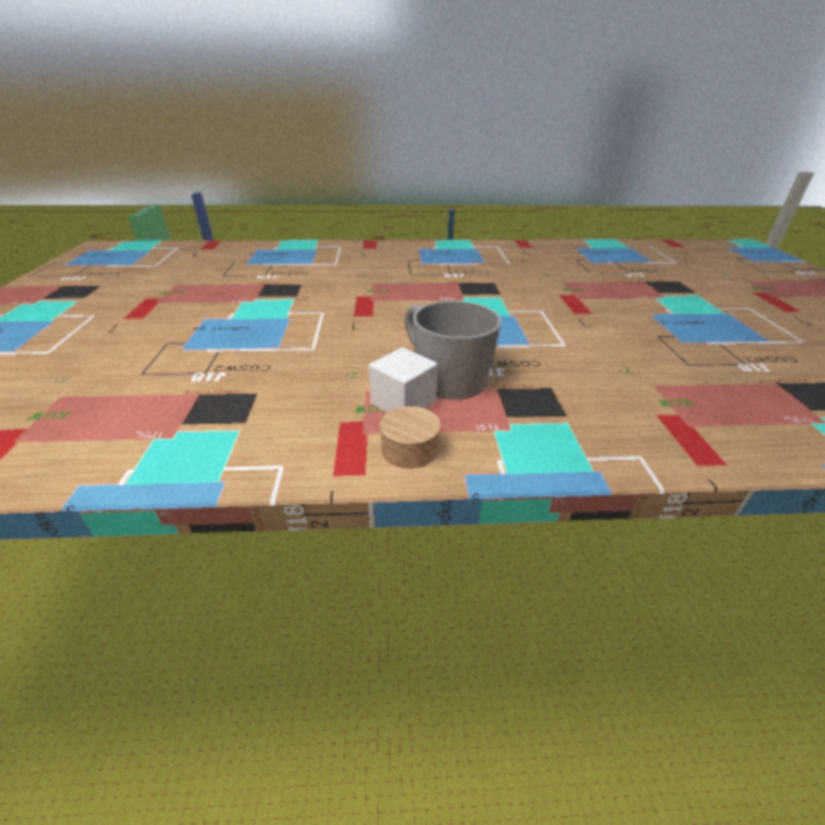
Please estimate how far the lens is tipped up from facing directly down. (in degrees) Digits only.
53

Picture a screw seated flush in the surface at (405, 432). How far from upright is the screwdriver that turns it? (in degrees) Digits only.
0

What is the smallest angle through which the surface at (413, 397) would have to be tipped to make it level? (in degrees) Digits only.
90

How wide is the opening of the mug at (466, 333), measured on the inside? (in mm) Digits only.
69

